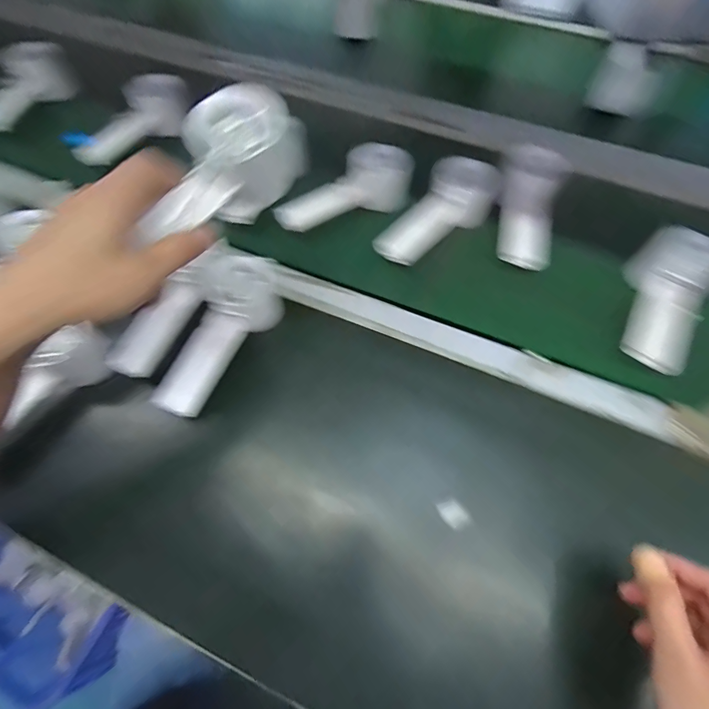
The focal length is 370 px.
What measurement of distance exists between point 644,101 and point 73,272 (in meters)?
0.974

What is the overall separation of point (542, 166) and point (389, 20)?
558mm

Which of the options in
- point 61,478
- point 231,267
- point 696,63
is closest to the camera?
point 231,267

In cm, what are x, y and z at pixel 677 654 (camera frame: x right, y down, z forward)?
(18.6, 17.3, 21.2)

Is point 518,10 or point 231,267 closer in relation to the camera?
point 231,267

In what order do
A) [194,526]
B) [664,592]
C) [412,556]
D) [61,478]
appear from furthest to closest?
[412,556], [194,526], [61,478], [664,592]

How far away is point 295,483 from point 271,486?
3.8 cm

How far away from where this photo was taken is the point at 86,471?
1.352 feet

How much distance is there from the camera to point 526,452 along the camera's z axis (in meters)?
0.587

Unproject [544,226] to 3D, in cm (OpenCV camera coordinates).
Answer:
(21.9, -14.7, 42.4)

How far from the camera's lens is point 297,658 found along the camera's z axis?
531mm

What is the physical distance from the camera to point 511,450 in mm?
594

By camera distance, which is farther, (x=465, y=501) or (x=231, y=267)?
(x=465, y=501)

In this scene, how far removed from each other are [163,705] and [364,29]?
1087 mm

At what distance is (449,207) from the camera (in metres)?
0.432

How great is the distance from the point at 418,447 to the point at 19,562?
99.2 centimetres

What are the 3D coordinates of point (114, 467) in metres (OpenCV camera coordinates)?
(-0.284, 0.134, 0.435)

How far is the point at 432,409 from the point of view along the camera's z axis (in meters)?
0.613

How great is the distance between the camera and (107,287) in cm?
20.3

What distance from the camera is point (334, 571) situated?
584 mm

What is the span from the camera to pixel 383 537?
23.67 inches

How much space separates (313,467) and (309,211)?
390 mm

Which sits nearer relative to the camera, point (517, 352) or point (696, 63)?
point (517, 352)
